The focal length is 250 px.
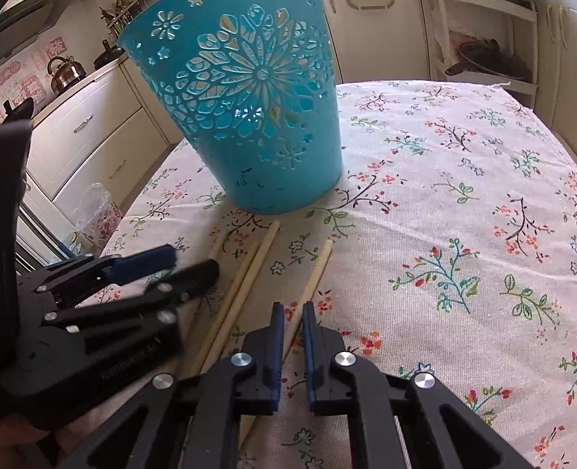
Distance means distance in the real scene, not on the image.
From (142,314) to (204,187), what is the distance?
0.17 m

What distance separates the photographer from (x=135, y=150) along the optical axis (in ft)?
3.93

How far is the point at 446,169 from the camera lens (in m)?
0.17

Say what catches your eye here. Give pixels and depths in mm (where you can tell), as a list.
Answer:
- kettle (64,72)
- teal cut-out basket (253,117): 125 mm
- shelf rack (488,56)

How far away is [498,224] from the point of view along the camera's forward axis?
0.12m

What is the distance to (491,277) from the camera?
0.341ft

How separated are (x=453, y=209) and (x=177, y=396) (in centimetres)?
17.7

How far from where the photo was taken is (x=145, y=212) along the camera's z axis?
0.25m

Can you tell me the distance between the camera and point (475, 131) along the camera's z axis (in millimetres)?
185

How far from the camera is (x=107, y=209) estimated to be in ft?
2.65

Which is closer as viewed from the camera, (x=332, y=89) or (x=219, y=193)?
(x=332, y=89)

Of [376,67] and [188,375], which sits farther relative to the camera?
[376,67]

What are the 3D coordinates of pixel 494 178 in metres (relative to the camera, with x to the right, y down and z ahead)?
(0.158, -0.047, 0.145)

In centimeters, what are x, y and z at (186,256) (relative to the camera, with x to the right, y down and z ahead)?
(-7.9, 1.6, 18.5)

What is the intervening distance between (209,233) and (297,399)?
138mm

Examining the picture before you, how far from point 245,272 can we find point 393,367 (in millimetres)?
103

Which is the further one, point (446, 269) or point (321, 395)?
point (446, 269)

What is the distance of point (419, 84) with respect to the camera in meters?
0.27
